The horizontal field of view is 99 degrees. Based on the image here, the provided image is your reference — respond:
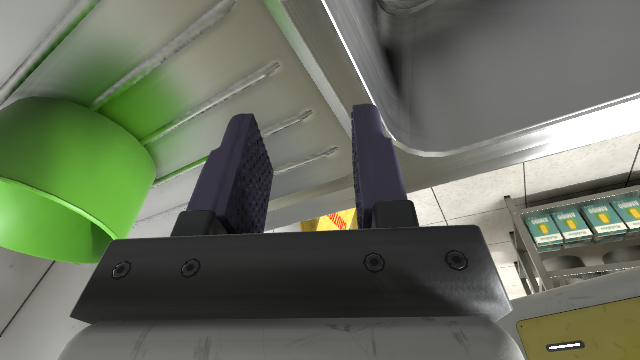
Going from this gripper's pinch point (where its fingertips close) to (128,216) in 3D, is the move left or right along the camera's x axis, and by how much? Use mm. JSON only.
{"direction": "left", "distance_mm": 163}

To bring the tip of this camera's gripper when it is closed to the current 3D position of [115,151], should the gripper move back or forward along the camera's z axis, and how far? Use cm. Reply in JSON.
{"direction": "forward", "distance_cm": 10.5}

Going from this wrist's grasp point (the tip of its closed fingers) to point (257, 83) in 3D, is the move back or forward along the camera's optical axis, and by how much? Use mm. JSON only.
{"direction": "forward", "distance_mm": 78}

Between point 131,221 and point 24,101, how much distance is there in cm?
12.4

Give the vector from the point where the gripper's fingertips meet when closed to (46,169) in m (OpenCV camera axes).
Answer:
(-0.183, 0.011, 0.061)

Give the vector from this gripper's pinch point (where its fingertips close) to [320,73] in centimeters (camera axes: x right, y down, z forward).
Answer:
(0.6, -5.6, 6.2)

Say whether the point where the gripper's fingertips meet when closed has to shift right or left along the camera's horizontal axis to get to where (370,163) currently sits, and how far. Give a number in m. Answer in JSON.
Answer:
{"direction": "right", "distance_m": 0.022}

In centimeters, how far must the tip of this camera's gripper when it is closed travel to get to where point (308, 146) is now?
12.4

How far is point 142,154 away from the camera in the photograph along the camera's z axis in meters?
0.262

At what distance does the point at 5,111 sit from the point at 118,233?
12.3 cm

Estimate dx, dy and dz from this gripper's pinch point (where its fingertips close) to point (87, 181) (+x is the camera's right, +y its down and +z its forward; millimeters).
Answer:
(-169, 19, 78)

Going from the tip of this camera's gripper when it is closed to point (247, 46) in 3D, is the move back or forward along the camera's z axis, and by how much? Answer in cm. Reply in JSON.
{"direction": "forward", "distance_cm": 5.7}

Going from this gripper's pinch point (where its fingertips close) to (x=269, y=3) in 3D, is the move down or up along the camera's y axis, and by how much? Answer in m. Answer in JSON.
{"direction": "up", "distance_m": 0.087}

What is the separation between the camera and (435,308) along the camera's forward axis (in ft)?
0.180

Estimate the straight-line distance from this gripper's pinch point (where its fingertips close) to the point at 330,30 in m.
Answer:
0.085

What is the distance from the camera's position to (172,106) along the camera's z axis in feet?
0.752

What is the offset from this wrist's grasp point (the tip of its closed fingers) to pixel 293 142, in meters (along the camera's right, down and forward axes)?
(-0.019, -0.016, 0.121)

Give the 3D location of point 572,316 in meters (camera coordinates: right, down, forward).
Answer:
(0.301, 0.163, 0.330)

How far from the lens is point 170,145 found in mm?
264

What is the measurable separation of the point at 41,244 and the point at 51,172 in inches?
5.29
